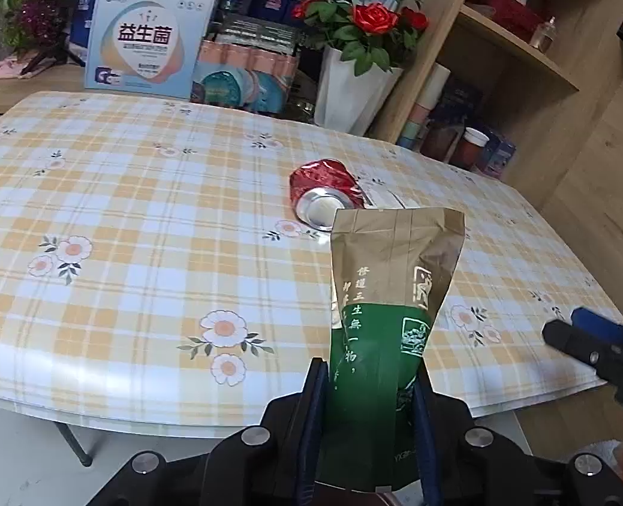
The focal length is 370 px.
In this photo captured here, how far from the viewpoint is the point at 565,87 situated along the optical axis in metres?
0.730

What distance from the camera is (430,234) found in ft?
0.365

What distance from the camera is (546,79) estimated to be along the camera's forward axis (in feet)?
2.610

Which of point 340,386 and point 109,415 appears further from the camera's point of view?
point 109,415

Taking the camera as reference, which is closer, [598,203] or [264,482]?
[264,482]

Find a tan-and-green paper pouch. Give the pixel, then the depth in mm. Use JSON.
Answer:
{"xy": [393, 306], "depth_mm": 104}

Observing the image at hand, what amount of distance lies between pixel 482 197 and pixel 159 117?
66.1 centimetres

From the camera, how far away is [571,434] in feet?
2.289

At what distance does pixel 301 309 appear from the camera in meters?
0.339

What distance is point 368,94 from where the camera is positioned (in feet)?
2.372

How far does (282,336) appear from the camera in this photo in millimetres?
309

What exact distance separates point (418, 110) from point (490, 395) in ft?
2.142

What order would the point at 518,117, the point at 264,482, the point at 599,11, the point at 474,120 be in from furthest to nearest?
the point at 474,120 > the point at 518,117 > the point at 599,11 > the point at 264,482

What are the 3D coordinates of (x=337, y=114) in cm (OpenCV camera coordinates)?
(5.0, -30.0, 75.9)

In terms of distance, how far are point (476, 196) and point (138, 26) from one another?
2.691 ft

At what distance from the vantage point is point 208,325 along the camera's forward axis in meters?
0.295

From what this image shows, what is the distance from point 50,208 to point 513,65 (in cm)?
121.5

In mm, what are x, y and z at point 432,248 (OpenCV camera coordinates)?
(37, -2, 110)
